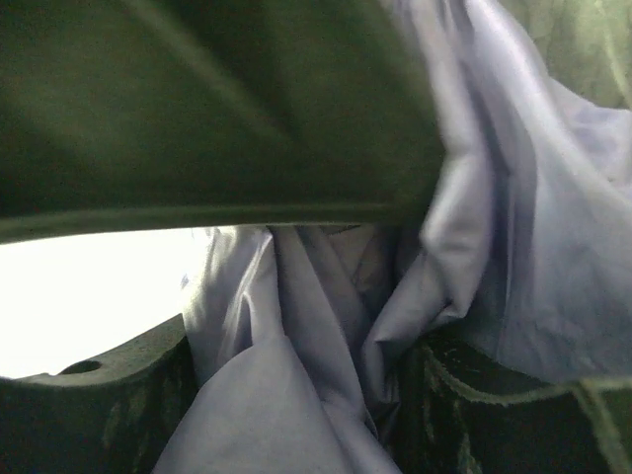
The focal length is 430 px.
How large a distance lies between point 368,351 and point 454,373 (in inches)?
1.13

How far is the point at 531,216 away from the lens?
85 mm

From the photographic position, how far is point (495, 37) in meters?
0.085

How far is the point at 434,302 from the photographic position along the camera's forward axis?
93mm

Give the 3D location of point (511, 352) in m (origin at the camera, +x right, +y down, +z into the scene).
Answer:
(0.044, 0.026, 0.095)

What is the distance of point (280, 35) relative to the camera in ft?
0.205

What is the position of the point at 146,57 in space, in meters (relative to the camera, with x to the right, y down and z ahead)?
(-0.023, -0.025, 0.060)

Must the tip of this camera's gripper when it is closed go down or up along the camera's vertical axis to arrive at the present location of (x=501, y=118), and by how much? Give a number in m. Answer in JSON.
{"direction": "up", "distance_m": 0.043}

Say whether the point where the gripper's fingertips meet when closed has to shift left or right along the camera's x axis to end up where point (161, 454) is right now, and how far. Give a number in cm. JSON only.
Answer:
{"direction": "left", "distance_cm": 2.5}

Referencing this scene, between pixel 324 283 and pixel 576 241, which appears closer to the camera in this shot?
pixel 576 241

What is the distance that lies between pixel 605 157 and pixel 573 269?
0.021 meters

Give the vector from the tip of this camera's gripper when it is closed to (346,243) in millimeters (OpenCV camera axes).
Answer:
(8, -17, -48)

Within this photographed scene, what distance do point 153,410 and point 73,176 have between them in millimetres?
37

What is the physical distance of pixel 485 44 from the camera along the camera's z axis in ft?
0.285

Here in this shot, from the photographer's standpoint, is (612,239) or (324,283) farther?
(324,283)

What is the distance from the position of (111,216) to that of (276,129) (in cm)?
2.9

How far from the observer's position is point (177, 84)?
2.44 inches

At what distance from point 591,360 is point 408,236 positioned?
0.147 feet

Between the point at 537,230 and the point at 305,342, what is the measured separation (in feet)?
0.174

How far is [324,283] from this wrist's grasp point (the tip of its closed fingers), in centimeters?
5.2

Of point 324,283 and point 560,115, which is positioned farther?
point 324,283

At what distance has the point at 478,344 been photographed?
101mm

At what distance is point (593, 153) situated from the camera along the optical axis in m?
0.076

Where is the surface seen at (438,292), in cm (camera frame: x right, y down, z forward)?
(2.7, 1.2, 9.2)

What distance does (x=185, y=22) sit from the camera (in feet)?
0.193
